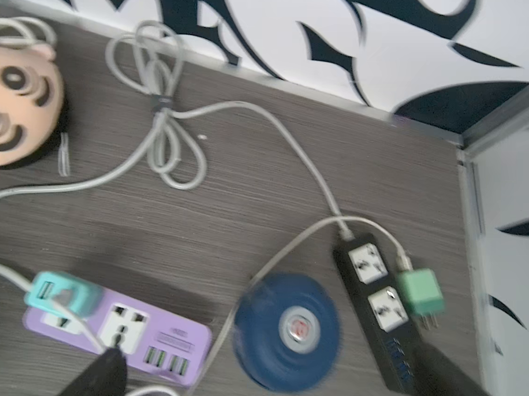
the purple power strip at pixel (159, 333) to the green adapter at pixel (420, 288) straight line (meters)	0.291
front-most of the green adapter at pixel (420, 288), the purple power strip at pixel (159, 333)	purple power strip
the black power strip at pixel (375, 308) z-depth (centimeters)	34.3
